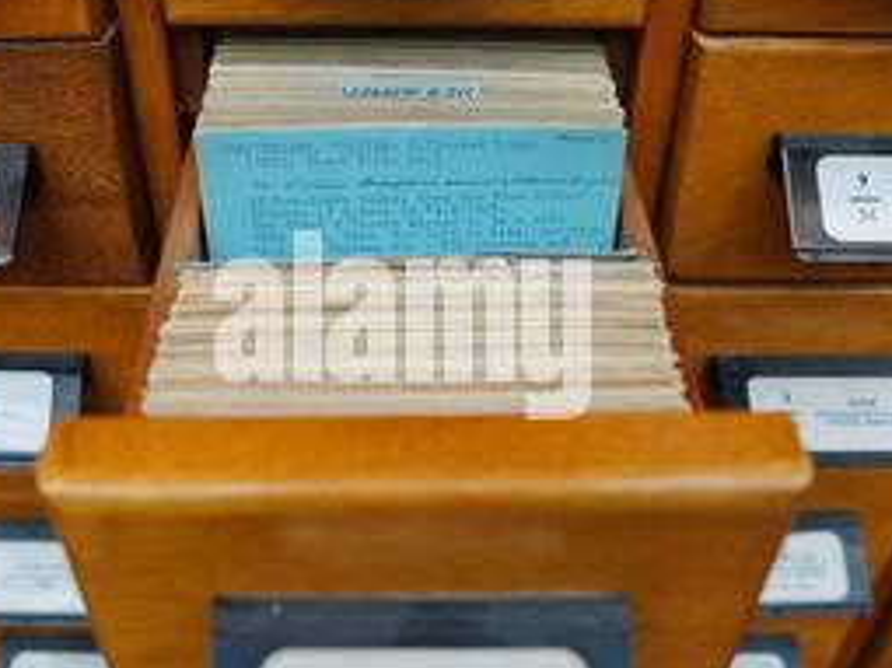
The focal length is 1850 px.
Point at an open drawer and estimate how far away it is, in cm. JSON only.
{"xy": [418, 522], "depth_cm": 38.3}
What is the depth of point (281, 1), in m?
0.479
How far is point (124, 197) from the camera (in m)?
0.534
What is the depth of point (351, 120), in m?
0.472
